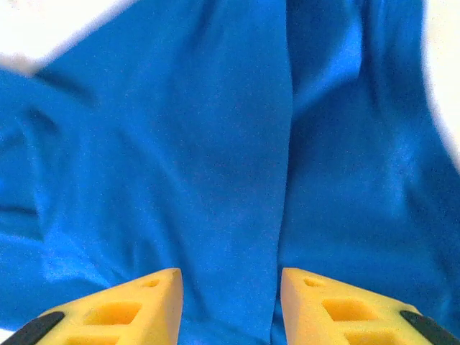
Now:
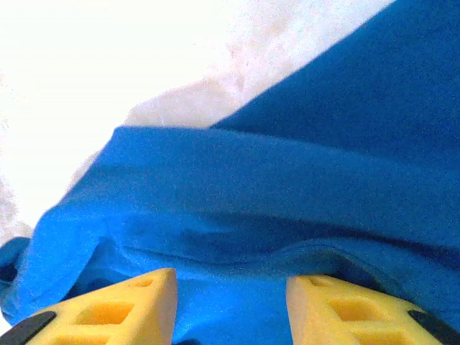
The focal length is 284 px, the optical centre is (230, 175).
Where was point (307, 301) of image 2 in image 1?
on the gripper
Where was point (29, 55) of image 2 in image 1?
out of view
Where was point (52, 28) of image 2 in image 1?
out of view
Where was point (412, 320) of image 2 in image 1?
on the gripper
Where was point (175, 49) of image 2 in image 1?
[58, 31]
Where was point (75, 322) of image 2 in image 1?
on the gripper
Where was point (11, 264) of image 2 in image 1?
out of view
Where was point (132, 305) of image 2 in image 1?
on the gripper
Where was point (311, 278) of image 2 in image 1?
on the gripper
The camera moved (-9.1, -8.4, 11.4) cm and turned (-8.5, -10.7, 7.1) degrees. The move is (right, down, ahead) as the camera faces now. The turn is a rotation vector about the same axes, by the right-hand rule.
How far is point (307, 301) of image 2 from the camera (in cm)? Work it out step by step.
Same point in image 1: it moves with the camera, so can't triangulate
Depth by eye ≈ 7.2 cm
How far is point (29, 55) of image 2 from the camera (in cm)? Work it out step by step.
Same point in image 1: out of view, so can't triangulate
Depth by eye ≈ 19.7 cm
